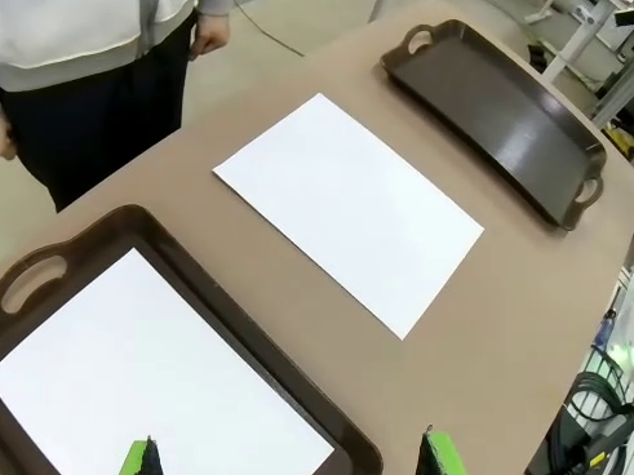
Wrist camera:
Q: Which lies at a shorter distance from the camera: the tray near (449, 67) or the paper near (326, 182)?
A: The paper
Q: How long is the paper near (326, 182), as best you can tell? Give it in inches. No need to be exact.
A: ~12 inches
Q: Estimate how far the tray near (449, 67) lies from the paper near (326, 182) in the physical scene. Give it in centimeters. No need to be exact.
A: ~37 centimeters
